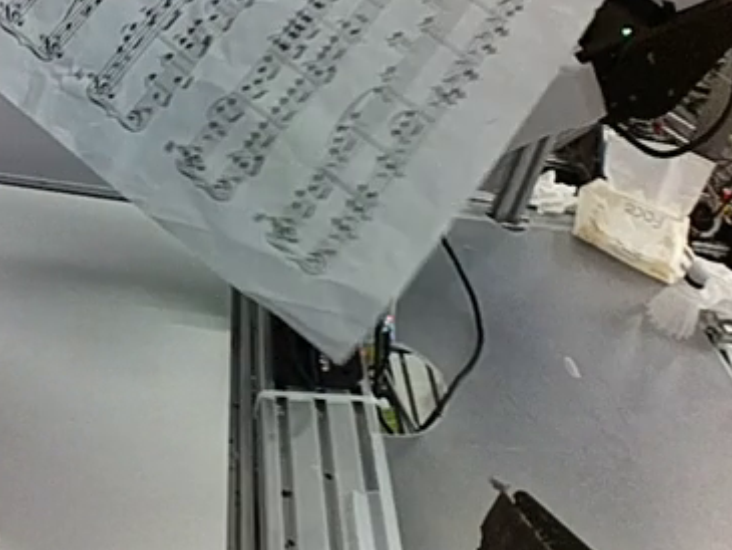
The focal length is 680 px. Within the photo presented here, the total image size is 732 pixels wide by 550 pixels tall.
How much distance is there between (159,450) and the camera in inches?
17.91

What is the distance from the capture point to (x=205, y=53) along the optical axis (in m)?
0.224

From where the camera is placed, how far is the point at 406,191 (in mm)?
231

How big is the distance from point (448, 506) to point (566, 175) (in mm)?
549

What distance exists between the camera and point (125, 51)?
218 millimetres

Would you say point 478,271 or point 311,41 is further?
point 478,271

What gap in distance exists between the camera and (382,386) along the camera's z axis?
547 millimetres

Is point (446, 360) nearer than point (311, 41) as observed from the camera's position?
No

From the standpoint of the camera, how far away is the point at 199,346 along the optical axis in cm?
54.1

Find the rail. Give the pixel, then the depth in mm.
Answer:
(319, 518), 438 mm

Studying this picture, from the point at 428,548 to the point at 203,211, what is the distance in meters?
0.318

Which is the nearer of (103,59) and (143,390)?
(103,59)

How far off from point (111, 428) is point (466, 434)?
0.886ft

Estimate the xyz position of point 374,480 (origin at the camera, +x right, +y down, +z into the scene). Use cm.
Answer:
(0.9, 14.6, 47.5)

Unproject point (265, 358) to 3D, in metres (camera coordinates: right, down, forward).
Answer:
(-0.079, 0.067, 0.542)

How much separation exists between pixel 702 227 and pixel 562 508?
2.409 m

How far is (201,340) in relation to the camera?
1.791ft

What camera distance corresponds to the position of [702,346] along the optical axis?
71.2 cm
